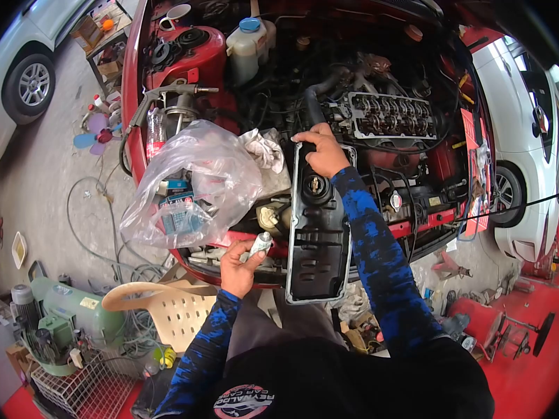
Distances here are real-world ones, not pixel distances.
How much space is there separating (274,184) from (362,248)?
251 mm

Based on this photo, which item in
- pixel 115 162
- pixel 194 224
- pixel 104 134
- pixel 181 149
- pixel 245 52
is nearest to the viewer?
pixel 181 149

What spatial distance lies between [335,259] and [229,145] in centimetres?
39.0

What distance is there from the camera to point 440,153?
81.3 centimetres

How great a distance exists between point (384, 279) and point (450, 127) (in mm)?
848

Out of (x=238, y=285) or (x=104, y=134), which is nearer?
(x=238, y=285)

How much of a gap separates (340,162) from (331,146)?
0.115 feet

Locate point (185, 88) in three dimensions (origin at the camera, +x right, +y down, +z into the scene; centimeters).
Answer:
(-22.3, -30.0, 42.7)

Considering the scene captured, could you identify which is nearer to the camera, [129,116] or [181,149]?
[181,149]

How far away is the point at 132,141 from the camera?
44.2cm

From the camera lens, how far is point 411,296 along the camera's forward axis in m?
0.276

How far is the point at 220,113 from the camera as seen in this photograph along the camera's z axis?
667 millimetres

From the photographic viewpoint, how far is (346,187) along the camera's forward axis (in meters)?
0.384

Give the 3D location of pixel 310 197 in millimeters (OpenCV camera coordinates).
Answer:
(77, -30, 541)

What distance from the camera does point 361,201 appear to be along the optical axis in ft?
1.213

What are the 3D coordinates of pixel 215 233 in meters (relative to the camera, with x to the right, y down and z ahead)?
(-0.132, 0.049, 0.432)

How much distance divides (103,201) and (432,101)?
1926mm

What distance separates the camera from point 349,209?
39.3 cm

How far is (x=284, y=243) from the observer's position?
551mm

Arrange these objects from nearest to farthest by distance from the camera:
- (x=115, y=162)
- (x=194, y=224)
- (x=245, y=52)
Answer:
(x=194, y=224)
(x=245, y=52)
(x=115, y=162)

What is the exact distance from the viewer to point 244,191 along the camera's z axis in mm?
436

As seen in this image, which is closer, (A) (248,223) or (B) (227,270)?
(B) (227,270)

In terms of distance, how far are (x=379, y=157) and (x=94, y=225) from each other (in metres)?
1.725
